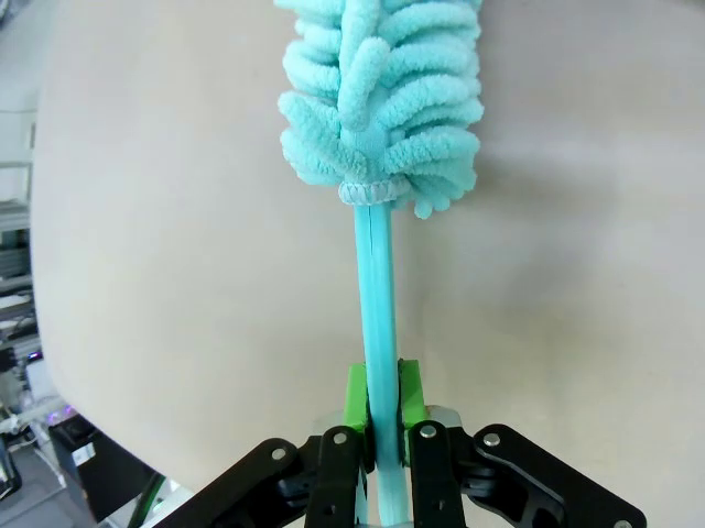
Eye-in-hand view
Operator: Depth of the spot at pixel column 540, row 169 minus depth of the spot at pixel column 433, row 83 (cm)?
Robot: Around 5.9 centimetres, I think.
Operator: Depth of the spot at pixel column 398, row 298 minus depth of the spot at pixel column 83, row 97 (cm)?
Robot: Around -7.6 centimetres, I think.
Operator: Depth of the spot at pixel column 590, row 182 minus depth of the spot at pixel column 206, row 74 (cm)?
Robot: Around -6.5 centimetres, I think.
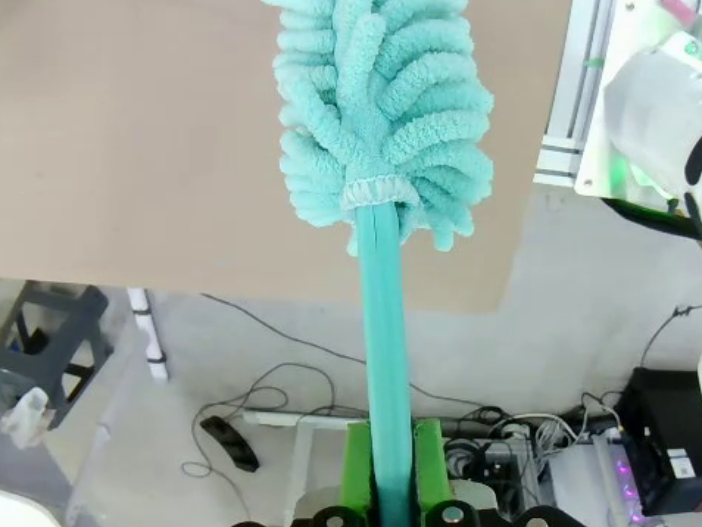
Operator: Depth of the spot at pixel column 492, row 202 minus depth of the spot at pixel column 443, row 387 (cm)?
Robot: Around -135.4 centimetres, I think.
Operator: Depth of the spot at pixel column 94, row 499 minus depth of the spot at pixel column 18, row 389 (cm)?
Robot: Around 116.8 centimetres, I think.
